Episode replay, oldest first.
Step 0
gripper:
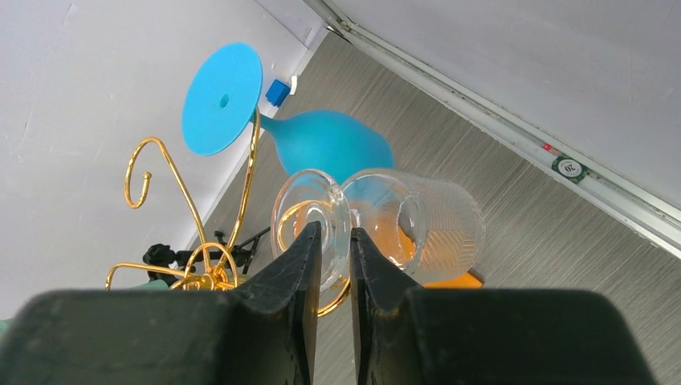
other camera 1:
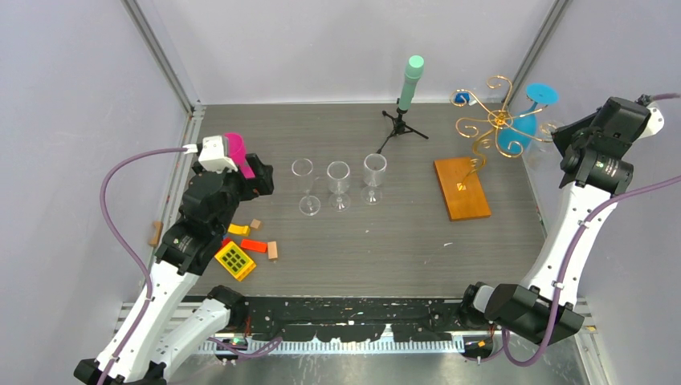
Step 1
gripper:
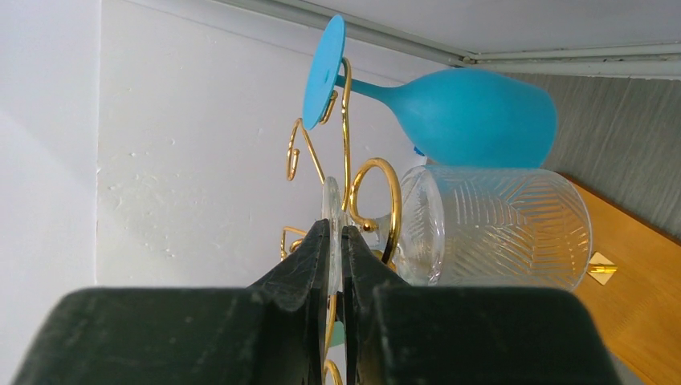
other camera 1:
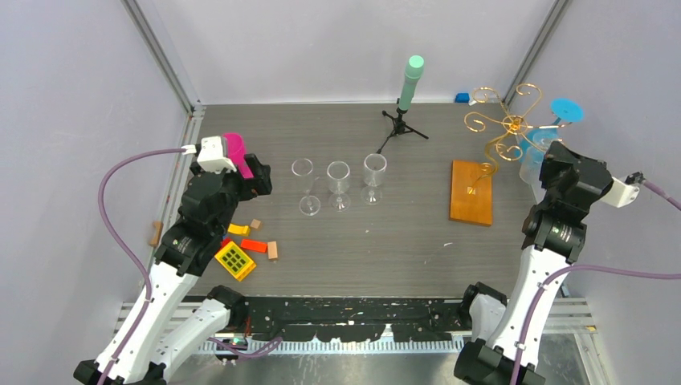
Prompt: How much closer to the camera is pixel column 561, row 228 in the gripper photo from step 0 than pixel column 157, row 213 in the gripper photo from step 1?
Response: 20.4 cm

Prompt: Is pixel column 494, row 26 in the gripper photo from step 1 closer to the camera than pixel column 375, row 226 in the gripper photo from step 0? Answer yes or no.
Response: No

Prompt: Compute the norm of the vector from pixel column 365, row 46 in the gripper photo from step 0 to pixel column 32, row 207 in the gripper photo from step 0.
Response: 57.4 cm

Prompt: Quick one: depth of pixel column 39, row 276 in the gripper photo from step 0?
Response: 59.4 cm

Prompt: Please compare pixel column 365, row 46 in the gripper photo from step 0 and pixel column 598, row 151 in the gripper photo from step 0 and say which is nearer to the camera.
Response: Pixel column 598, row 151 in the gripper photo from step 0

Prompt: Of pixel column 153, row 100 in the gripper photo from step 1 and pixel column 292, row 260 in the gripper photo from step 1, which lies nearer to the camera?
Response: Pixel column 292, row 260 in the gripper photo from step 1

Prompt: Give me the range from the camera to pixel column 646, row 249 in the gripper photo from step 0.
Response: 35.7 cm

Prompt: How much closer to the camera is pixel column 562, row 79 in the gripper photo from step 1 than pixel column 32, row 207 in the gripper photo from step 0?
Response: 8.1 cm

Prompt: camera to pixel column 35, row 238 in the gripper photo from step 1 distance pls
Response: 56.1 cm

